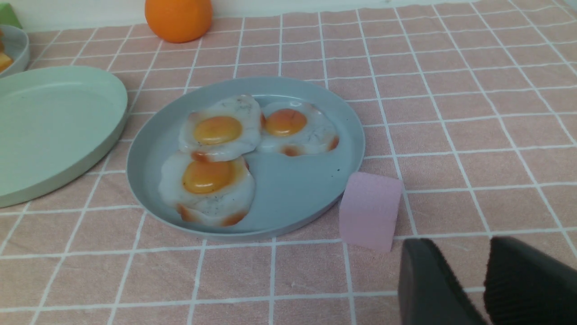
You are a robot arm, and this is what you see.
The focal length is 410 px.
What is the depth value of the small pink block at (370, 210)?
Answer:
9.8 in
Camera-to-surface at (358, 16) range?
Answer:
20.2 in
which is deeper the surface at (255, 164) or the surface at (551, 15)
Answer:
the surface at (551, 15)
